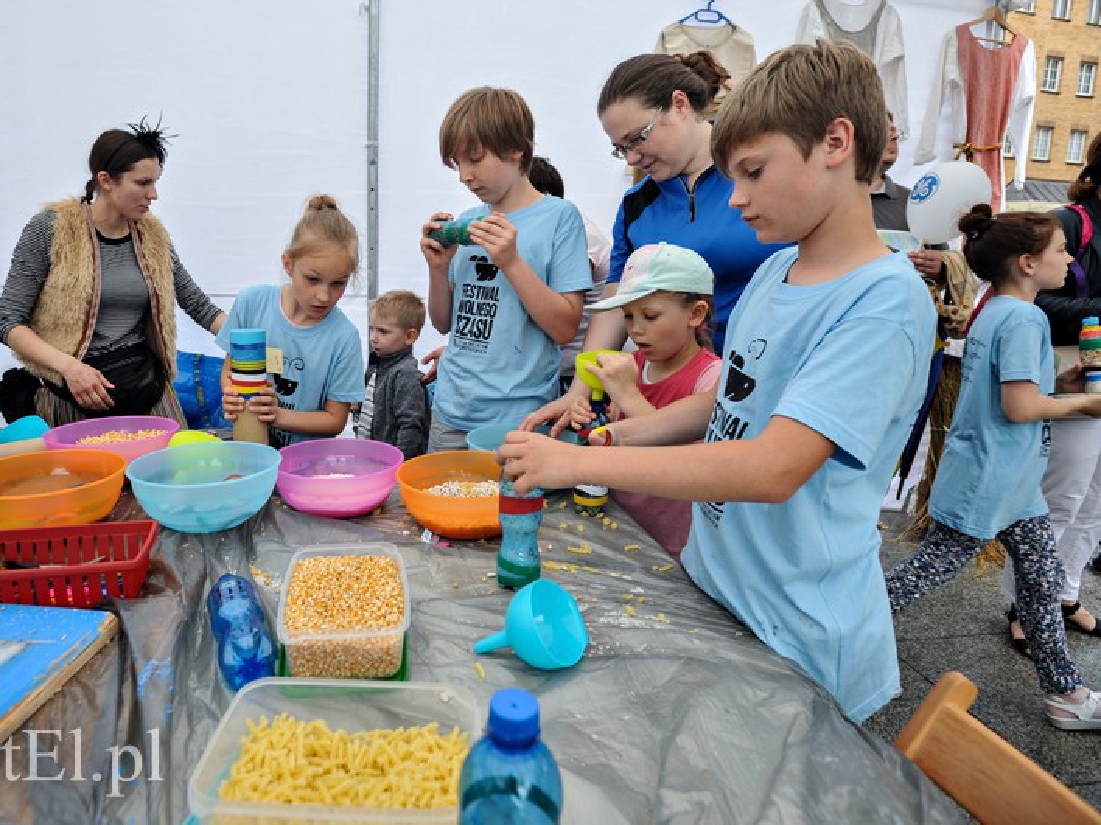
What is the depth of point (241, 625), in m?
0.931
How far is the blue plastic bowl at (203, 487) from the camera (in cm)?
137.1
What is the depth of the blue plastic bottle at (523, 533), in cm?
115.0
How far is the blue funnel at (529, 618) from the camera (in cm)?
95.6
